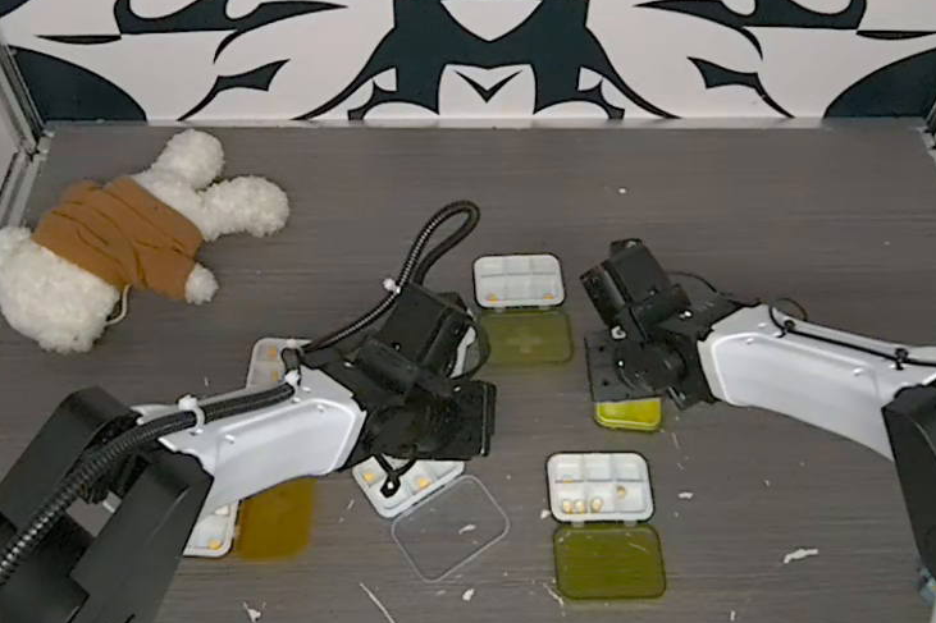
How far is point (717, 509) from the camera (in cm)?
93.0
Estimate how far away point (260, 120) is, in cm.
125.7
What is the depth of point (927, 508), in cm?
52.0
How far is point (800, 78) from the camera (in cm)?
123.6
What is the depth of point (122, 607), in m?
0.472
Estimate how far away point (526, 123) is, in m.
1.272
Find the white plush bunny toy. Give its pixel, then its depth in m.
(60, 283), 0.976 m
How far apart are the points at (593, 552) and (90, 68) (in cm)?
82.6
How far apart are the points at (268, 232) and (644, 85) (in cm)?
51.1
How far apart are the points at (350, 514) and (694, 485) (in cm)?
33.2
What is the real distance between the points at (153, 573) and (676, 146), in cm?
93.6
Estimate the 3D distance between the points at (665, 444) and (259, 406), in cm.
51.1
